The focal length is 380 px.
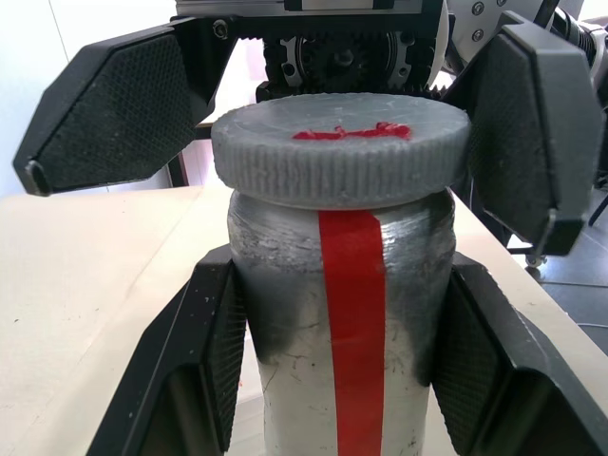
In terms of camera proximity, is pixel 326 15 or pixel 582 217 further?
pixel 326 15

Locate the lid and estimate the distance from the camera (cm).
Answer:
[340,151], 5.6 cm

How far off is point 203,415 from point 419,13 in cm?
10.8

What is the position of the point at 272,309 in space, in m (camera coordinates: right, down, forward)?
(-0.006, 0.015, 0.071)

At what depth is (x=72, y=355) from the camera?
12.31 inches

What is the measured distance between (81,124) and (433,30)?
0.302ft

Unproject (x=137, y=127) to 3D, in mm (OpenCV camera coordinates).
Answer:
(-33, -20, 73)

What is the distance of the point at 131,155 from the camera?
0.238ft

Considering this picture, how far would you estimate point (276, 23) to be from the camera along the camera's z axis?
0.103 metres

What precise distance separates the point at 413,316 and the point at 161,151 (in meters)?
0.062

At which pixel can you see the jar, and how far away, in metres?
(342, 342), 0.068 metres

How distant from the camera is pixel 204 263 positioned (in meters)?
0.079

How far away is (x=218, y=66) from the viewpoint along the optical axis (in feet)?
0.356

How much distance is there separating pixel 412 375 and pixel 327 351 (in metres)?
0.020

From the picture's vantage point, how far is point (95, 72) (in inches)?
2.52

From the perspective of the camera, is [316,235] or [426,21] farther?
[426,21]

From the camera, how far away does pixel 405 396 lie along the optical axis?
0.076 meters

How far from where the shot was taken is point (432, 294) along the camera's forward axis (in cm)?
6.9

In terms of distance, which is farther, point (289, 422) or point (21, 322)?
point (21, 322)
